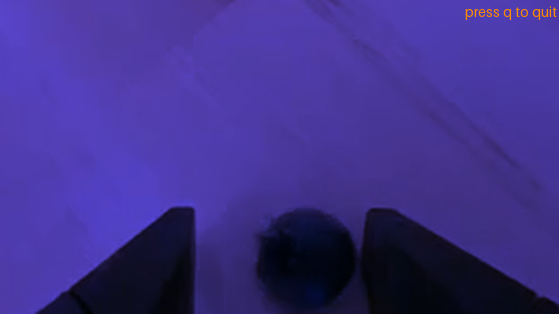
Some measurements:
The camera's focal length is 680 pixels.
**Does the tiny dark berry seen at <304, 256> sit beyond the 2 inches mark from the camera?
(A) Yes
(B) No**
A

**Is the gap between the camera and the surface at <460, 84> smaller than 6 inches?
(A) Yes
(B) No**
A

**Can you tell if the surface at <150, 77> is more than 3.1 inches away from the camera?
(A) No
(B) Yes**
B

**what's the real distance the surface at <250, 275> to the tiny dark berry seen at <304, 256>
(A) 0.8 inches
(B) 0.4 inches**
B

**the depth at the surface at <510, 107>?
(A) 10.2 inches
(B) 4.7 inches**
B

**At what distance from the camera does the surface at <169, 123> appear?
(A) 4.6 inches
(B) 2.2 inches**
A

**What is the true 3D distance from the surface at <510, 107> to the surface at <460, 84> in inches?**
0.4 inches

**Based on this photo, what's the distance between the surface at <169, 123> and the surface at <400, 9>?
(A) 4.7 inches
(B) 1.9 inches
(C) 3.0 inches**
B

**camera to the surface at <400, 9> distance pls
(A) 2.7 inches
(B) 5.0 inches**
B

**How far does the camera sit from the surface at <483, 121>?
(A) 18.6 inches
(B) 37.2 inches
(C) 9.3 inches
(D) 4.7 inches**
D

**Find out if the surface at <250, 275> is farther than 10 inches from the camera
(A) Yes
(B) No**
B

